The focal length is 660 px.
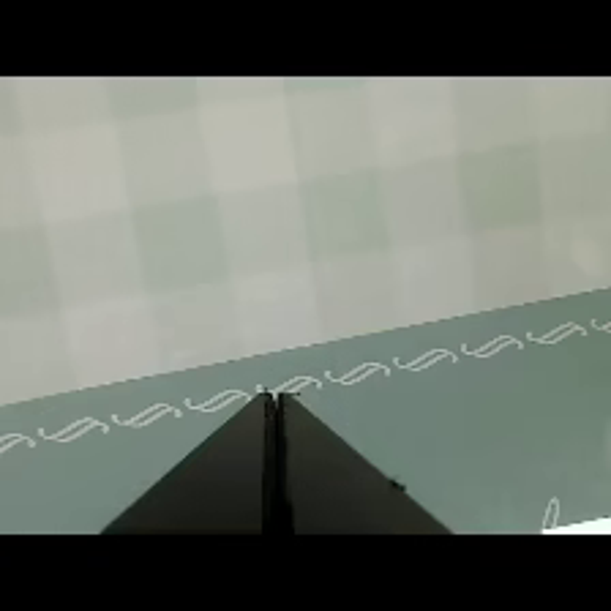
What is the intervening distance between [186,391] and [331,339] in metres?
0.075

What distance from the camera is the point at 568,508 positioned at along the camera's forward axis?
0.352 metres

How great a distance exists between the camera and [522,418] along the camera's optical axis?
34.2cm

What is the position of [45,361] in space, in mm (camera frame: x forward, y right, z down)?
(306, -112, 21)

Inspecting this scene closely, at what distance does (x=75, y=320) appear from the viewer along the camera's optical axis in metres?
0.305

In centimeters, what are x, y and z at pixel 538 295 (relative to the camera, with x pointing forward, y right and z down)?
(33.3, 12.9, -1.0)

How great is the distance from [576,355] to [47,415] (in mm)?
267

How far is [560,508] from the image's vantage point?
351 mm

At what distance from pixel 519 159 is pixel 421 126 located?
0.053 m

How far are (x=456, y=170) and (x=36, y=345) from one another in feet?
0.710

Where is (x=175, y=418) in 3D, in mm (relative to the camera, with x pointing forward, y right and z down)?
(318, -53, 50)

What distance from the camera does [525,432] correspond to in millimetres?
343

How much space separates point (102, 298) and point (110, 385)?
4.2 centimetres

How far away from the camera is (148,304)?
0.309 meters

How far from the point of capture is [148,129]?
0.975ft

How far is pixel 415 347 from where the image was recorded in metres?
0.329

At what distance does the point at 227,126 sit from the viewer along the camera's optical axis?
0.301 metres

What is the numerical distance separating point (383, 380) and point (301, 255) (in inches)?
2.98
